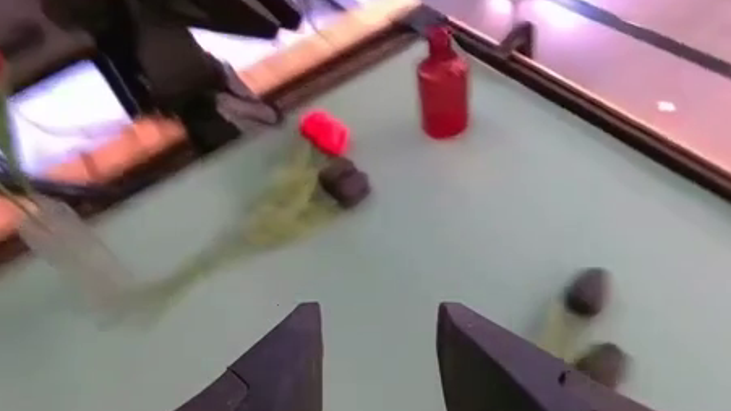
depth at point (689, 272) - 48.2 cm.
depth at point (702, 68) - 194.5 cm.
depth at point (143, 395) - 48.7 cm.
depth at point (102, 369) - 51.2 cm.
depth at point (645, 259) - 49.8 cm.
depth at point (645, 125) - 58.8 cm.
